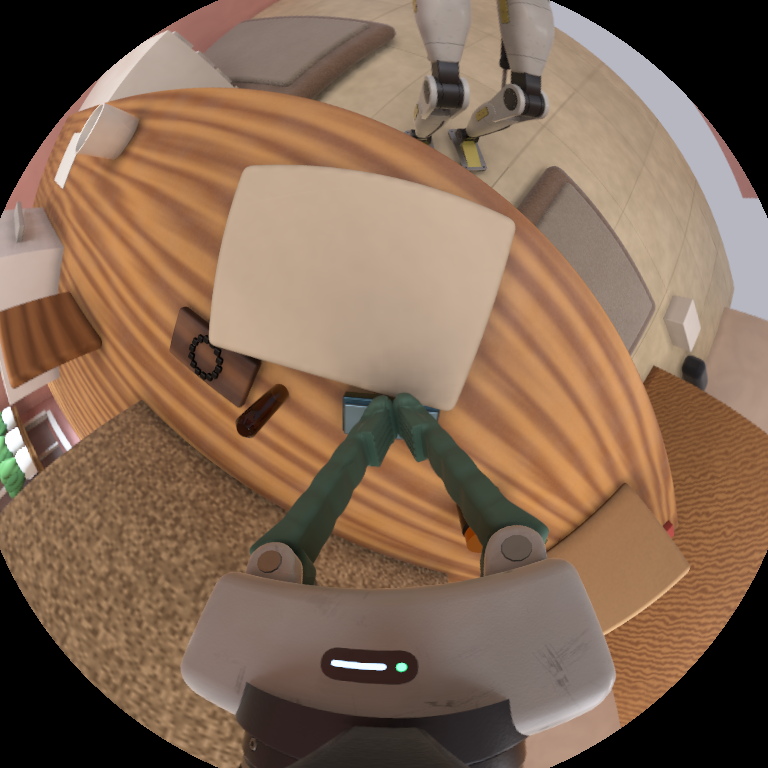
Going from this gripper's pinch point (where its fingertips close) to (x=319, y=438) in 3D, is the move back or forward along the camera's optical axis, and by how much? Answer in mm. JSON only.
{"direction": "forward", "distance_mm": 84}

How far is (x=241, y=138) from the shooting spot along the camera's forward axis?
0.465ft

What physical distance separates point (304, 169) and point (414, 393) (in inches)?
7.45

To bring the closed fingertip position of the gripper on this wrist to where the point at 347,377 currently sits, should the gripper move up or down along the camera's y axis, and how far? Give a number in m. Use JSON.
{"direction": "up", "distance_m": 0.026}

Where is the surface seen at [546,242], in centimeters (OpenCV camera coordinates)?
(15.1, -13.2, 17.5)

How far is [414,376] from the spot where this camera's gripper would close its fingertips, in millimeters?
31

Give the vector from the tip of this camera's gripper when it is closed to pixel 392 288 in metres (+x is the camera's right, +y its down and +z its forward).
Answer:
(-0.002, -0.085, -0.015)

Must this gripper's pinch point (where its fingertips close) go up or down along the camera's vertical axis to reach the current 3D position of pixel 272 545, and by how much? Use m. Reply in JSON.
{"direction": "down", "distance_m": 0.034}

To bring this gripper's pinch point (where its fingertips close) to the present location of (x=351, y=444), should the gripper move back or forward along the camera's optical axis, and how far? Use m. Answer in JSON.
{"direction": "back", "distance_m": 0.047}

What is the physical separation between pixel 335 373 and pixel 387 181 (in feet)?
0.47

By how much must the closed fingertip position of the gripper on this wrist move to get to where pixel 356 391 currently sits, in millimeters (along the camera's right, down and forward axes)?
(-34, -14, 62)

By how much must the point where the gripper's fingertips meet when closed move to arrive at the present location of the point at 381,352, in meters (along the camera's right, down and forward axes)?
(-0.010, -0.043, 0.001)

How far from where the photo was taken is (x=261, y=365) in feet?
0.76

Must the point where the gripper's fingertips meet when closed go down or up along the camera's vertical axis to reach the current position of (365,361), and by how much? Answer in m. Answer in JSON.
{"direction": "up", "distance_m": 0.037}

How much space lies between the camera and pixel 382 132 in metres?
0.15

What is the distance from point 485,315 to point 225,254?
0.666 ft

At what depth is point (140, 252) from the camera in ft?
0.60

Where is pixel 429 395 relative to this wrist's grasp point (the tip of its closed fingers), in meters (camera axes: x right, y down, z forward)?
(0.026, -0.012, 0.011)

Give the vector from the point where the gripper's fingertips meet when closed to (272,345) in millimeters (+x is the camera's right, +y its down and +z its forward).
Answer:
(-93, -50, 3)

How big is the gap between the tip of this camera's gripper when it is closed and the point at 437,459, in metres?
0.06
